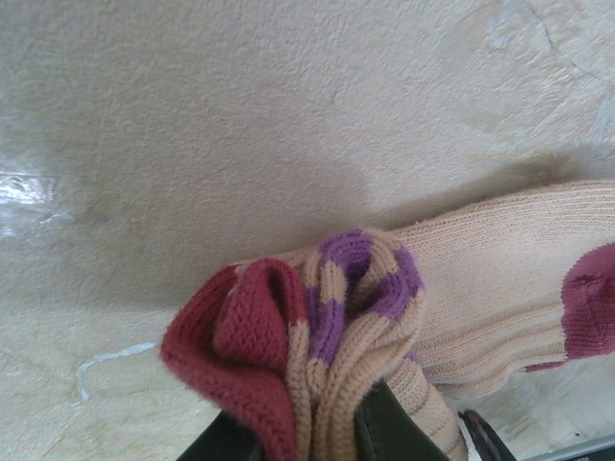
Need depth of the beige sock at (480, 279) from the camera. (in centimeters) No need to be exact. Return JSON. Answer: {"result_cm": 12}
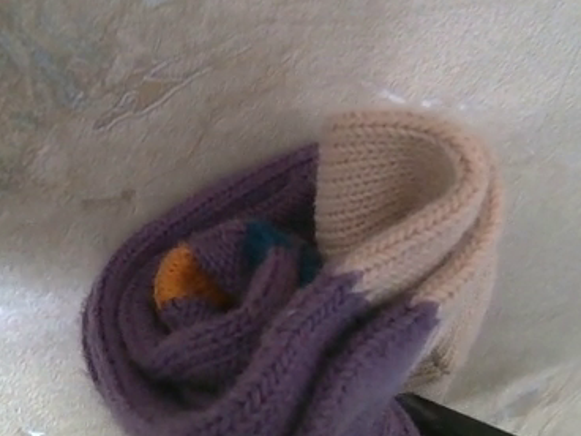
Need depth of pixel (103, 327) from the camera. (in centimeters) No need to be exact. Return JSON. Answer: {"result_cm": 9}
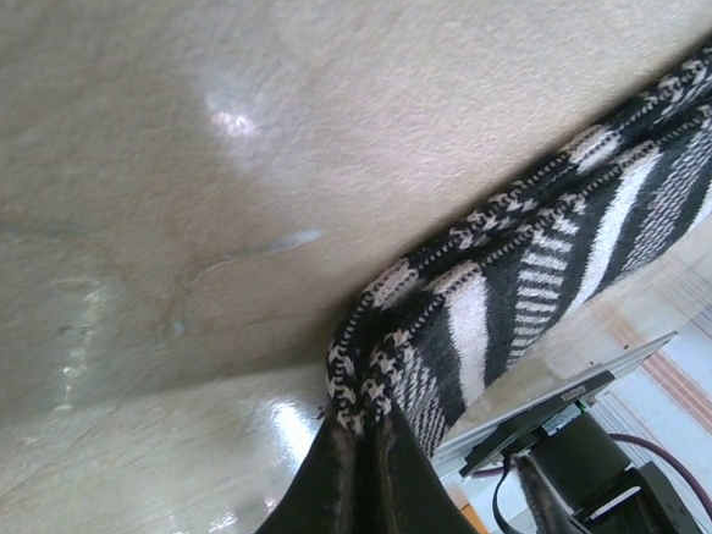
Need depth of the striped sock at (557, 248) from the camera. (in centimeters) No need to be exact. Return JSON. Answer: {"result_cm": 10}
